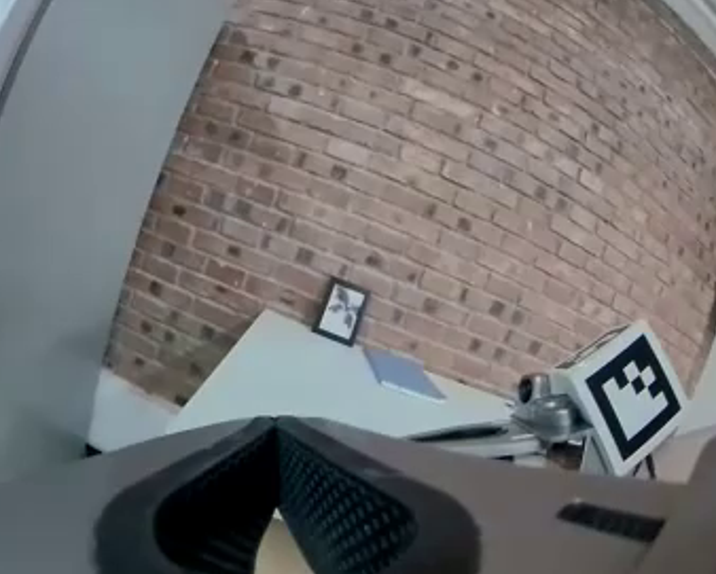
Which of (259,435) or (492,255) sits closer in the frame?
(259,435)

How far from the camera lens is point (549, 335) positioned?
963 mm

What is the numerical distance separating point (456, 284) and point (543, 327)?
325 mm

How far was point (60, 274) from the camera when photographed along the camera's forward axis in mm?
421

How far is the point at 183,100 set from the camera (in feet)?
2.04

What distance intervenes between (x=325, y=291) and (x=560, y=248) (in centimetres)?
70.5

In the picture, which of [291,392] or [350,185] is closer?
[291,392]

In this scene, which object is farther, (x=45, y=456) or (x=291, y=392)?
(x=45, y=456)

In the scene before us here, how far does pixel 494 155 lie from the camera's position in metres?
0.86

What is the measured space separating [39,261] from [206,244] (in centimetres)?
43.9

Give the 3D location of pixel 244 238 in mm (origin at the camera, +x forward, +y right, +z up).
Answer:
(787, -290, 127)

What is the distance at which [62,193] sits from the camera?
360 mm

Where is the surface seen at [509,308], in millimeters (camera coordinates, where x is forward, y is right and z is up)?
(926, 434, -62)

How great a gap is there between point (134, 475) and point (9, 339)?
57.7 cm

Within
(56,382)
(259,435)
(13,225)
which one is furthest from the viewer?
(56,382)

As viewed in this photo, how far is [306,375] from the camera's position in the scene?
53.9 centimetres

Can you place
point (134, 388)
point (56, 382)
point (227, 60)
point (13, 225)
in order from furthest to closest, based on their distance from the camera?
point (134, 388) → point (227, 60) → point (56, 382) → point (13, 225)

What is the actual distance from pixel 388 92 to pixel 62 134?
0.77 metres

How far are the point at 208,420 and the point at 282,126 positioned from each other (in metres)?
0.73

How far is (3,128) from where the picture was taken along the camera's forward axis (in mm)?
206

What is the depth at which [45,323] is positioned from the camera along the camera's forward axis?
1.362ft

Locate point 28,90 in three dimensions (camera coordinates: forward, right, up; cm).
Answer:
(21.9, -39.5, 25.1)

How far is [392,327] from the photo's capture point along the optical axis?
880 millimetres
